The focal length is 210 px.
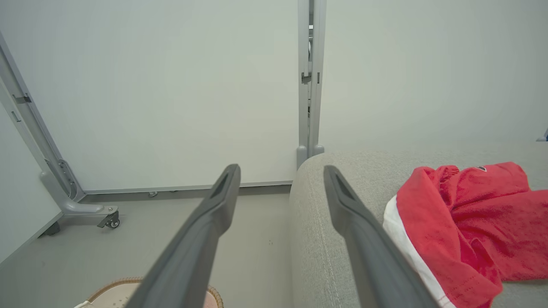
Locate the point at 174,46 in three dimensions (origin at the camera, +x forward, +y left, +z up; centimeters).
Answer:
(65.6, 31.2, 33.9)

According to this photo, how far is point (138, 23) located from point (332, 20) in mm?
593

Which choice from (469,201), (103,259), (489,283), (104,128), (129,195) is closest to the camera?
(489,283)

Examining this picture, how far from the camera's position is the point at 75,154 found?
81.8cm

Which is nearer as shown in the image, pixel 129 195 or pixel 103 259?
pixel 103 259

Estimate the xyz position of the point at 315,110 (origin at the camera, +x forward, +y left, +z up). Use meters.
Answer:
(0.753, -0.151, 0.154)

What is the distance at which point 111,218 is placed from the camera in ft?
2.56

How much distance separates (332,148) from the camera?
2.684 ft

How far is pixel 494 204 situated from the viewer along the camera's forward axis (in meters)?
0.22

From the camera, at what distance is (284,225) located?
2.506 ft

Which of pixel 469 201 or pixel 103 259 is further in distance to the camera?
pixel 103 259

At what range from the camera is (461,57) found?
66.9cm

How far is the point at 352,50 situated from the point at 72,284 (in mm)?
1132

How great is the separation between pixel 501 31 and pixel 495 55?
0.07 metres

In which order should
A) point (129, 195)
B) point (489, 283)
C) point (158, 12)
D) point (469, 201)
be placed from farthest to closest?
point (129, 195)
point (158, 12)
point (469, 201)
point (489, 283)

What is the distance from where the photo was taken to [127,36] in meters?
0.64

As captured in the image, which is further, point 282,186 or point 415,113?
point 282,186

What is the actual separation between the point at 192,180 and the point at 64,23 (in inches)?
26.10

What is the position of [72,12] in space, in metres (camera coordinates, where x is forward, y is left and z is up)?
(0.601, 0.614, 0.432)

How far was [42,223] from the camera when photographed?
2.285 ft

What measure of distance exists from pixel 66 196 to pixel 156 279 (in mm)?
1047

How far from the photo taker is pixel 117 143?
80.2 cm

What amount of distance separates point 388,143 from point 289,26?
0.55 m
